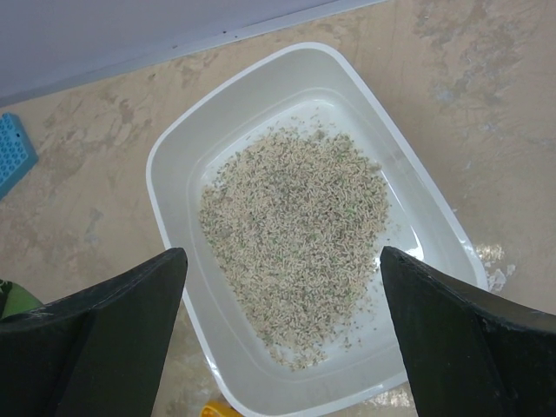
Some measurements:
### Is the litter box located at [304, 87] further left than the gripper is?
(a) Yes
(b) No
b

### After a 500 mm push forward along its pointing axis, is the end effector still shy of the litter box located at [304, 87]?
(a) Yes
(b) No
b

